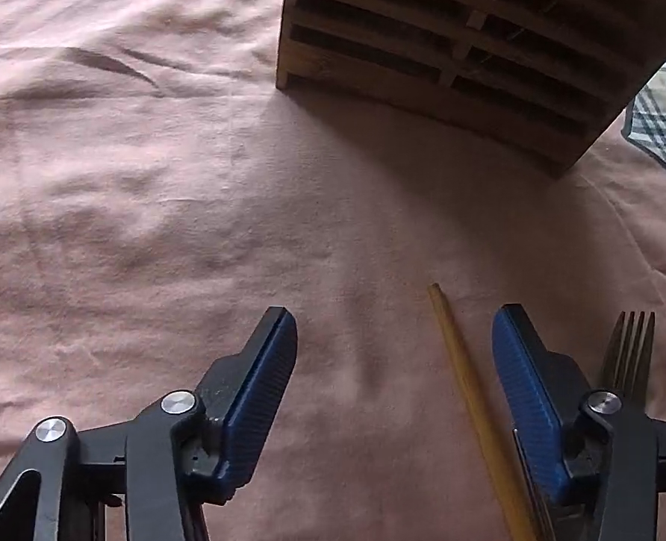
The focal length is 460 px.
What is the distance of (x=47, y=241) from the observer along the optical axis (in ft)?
0.45

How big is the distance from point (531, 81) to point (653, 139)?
13.5 cm

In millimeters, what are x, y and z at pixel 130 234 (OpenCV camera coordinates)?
(-68, -10, 144)

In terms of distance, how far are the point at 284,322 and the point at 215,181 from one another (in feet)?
0.23

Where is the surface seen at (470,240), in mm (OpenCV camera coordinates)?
(51, -11, 167)

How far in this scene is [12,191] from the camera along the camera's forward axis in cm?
13.9

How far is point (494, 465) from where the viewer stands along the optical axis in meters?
0.13

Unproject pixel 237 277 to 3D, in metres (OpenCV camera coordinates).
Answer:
(-0.031, 0.003, 0.147)

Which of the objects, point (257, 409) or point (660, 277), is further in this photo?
point (660, 277)

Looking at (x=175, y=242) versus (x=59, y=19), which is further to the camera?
(x=59, y=19)

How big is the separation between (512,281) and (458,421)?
57 mm

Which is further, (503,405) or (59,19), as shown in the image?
(59,19)

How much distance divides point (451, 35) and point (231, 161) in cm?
9.2

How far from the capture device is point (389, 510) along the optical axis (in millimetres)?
124

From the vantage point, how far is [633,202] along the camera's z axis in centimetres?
19.4

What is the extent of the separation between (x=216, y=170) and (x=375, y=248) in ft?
0.21

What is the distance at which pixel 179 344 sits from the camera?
0.13m

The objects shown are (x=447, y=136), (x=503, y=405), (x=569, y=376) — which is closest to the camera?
(x=569, y=376)

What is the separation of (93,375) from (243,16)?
6.84 inches

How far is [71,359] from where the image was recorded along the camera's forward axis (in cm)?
12.4

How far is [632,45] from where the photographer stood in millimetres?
123

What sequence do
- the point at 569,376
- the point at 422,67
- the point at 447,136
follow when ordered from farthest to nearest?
the point at 447,136, the point at 422,67, the point at 569,376

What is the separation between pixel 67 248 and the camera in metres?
0.14
